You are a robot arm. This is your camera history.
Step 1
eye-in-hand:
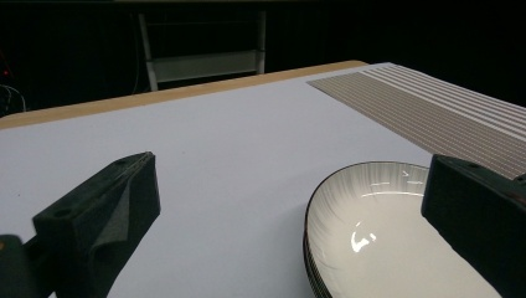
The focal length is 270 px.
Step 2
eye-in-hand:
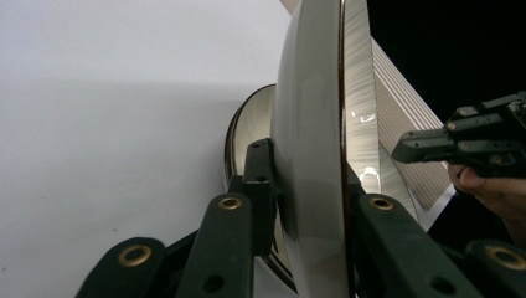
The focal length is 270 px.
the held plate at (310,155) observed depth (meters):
0.07
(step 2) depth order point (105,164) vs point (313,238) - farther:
point (105,164)
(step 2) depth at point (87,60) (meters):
0.18
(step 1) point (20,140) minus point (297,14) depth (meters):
-1.36
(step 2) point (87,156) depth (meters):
0.15
